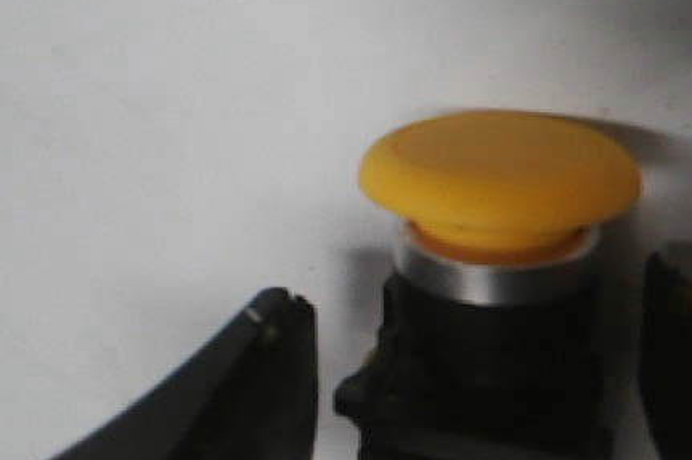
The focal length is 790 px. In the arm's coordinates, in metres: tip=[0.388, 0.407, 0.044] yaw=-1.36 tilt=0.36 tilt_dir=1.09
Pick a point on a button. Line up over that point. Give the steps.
Button: pixel (492, 185)
Where the gripper would land: (477, 343)
Error right in the image ≈ 0.007 m
Error up in the image ≈ 0.027 m
Image right, in the arm's axes = (cos(yaw), sin(yaw)) = (cos(-1.36), sin(-1.36)) = (0.209, -0.978)
Image up, in the arm's axes = (-sin(yaw), cos(yaw)) = (0.978, 0.209)
Move = error right * image right + error up * image up = 0.007 * (0.209, -0.978) + 0.027 * (0.978, 0.209) = (0.028, -0.001) m
Target = tip + move = (0.388, 0.407) + (0.028, -0.001) = (0.416, 0.406) m
Length of the move = sqrt(0.028^2 + (-0.001)^2) = 0.028 m
Lined up before the move (within 0.02 m)? 0.028 >= 0.02, so no
